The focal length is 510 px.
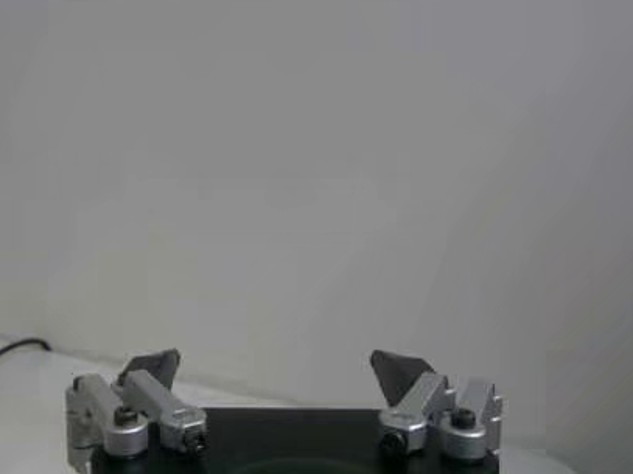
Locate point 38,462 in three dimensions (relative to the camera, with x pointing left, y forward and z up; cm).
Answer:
(23.7, 40.4, -19.2)

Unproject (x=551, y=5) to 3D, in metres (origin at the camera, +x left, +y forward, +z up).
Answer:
(-0.203, 0.473, 0.203)

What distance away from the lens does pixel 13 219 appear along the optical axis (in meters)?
0.58

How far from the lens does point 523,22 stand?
0.48 metres

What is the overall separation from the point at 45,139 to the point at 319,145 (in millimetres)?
321

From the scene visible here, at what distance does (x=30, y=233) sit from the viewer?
58.1 centimetres

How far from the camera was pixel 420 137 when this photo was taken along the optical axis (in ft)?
1.66

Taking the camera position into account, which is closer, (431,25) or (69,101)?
(431,25)

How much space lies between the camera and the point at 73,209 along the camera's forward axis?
568 mm

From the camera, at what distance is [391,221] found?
0.53 meters

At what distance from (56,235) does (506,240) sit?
0.50 metres

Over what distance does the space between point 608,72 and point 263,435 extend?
0.47m

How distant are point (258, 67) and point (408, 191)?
195 mm

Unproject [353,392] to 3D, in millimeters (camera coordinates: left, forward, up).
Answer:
(-39, 567, -171)

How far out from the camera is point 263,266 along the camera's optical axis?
551 mm

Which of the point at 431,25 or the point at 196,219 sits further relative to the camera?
the point at 196,219

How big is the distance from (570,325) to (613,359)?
0.05 meters

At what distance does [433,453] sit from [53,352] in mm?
578

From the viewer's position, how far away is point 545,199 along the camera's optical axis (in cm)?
50.6

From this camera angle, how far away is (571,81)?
0.48 metres

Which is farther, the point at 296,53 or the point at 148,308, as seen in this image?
the point at 148,308
